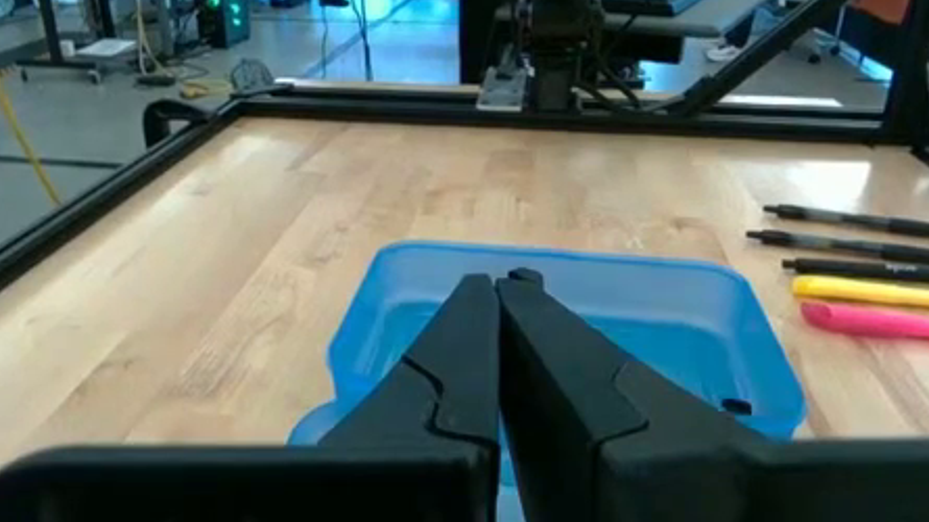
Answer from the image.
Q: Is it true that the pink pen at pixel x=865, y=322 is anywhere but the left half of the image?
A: Yes.
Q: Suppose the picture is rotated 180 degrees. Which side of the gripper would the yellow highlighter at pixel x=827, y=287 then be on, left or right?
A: Left.
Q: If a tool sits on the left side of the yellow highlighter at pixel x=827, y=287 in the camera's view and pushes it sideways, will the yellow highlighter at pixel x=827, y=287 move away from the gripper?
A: Yes.
